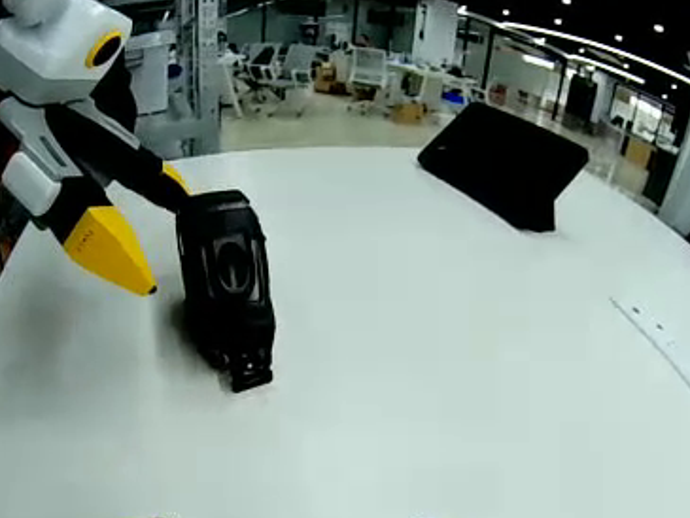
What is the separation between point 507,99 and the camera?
15.679 ft

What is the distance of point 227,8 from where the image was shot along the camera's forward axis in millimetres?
4637

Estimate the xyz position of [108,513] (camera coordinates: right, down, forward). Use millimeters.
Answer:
(-105, 112, 130)

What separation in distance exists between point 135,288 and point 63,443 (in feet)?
0.314

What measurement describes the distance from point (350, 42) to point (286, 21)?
36.42 inches

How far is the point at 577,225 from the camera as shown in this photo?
0.523m

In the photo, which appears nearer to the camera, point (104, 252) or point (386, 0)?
point (104, 252)

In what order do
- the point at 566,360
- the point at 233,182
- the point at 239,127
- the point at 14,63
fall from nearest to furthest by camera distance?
the point at 14,63, the point at 566,360, the point at 233,182, the point at 239,127

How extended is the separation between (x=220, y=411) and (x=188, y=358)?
1.78 inches

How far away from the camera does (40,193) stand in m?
0.133

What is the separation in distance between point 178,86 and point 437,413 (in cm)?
135.1

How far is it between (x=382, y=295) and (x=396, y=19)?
19.583 feet

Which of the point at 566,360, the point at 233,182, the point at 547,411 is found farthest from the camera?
the point at 233,182

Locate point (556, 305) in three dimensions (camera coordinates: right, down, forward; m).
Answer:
(0.195, 0.034, 0.330)

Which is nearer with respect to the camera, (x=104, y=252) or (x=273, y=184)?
(x=104, y=252)

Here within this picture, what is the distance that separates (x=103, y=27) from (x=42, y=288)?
21.8 cm

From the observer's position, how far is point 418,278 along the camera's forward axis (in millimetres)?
330

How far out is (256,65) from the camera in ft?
12.942

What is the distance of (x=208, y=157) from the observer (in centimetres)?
54.5

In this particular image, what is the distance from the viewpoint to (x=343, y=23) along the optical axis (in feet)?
16.262

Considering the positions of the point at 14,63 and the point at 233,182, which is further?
the point at 233,182

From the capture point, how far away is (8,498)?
11.7 centimetres

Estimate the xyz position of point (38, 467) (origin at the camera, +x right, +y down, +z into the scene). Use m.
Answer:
(-0.154, 0.101, 0.138)
